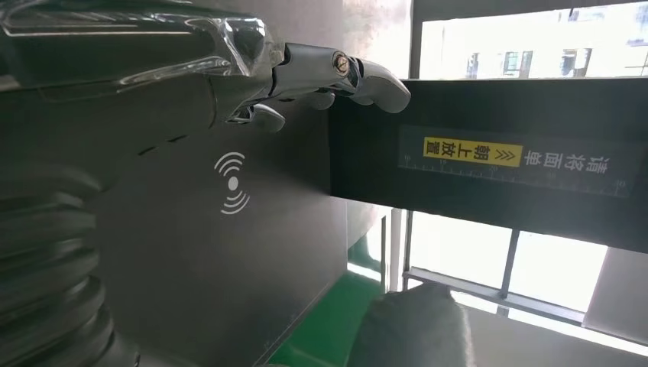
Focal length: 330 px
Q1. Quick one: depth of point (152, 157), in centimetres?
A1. approximately 20.8 centimetres

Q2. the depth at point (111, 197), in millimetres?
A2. approximately 186 millimetres

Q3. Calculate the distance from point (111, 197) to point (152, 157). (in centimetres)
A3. approximately 3.5 centimetres

